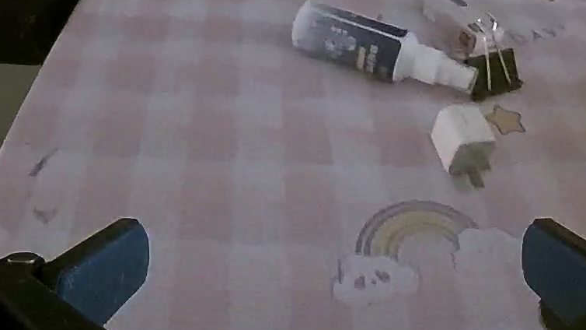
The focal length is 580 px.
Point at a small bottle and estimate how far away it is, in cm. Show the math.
Location: (382, 50)
Endpoints: (294, 23), (474, 81)
Apparent span = sqrt((474 - 294)^2 + (81 - 23)^2) = 189 px
Actual span: about 11.8 cm
Distance = focal length * actual span / apparent span = 580 * 11.8 / 189 = 36.2 cm
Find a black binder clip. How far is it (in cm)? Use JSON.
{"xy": [494, 64], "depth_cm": 36.9}
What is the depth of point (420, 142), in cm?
33.1
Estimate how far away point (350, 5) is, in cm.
43.5
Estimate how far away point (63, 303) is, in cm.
7.7
